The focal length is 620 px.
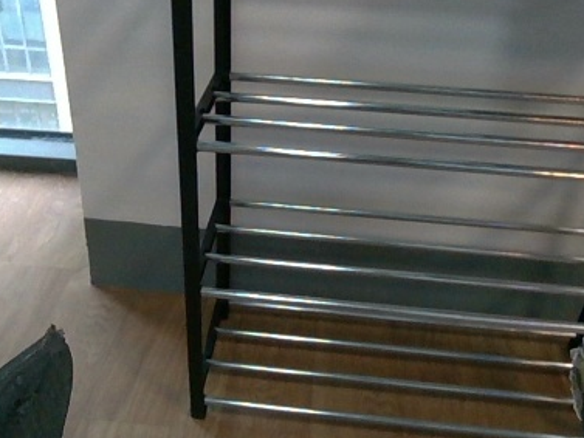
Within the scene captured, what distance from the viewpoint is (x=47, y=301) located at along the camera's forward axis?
2.916 feet

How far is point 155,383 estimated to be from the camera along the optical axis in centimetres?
75.7

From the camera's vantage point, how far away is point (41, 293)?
0.904 metres

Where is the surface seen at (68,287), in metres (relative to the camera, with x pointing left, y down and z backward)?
(0.338, 0.103, -0.920)

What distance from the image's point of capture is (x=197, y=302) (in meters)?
0.655

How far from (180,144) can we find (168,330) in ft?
1.226

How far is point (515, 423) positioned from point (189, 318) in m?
0.396

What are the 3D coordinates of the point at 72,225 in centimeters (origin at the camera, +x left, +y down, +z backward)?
(39.3, 1.1, -108.7)

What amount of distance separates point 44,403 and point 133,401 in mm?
691

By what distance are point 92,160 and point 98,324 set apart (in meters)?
0.227

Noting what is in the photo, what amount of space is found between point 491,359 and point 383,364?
0.442 ft

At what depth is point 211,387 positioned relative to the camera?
2.479 feet

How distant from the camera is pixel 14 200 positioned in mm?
1161

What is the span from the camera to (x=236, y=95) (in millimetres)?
630

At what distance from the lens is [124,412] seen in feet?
2.359

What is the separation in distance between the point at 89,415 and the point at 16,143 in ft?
2.608

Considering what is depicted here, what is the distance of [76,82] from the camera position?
0.764 meters

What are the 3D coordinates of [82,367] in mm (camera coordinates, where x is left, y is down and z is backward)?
(266, 189, -772)
